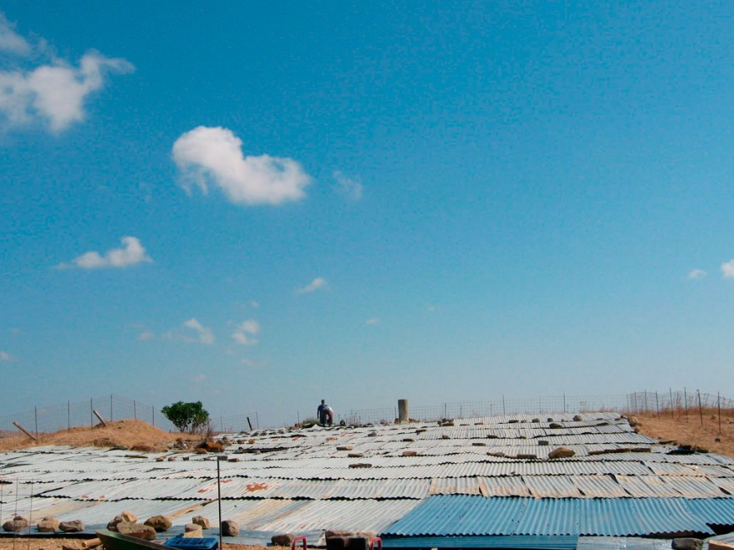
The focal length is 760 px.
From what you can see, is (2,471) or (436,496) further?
(2,471)

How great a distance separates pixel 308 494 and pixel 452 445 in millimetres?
9249

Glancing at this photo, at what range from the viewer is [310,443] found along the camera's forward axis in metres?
26.0

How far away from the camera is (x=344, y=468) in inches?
656

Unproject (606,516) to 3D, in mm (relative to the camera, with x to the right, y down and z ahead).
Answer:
(3302, 3348, 10582)

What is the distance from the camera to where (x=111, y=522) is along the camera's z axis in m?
11.3

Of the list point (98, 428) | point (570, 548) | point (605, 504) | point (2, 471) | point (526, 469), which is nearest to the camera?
point (570, 548)

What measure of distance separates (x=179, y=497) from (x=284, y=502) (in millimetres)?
2167

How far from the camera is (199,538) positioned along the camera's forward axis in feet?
29.0

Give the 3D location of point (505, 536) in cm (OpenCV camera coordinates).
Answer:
(178, 337, 983)

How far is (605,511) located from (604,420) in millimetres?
17885

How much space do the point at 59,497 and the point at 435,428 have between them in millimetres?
16987

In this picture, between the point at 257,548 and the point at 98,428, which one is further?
the point at 98,428

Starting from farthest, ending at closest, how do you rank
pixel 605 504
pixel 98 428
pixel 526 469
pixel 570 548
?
pixel 98 428
pixel 526 469
pixel 605 504
pixel 570 548

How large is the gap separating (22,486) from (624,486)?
39.5ft

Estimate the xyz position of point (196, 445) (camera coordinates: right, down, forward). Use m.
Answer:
(-6.21, 6.19, 27.45)

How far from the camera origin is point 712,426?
2823 centimetres

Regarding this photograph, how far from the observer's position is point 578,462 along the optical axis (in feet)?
53.0

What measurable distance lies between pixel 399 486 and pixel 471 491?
1.53 m

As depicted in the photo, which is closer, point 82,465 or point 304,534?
point 304,534

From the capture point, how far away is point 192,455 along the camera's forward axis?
2250cm

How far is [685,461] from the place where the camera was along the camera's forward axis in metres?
15.7

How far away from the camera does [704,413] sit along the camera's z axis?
3354cm
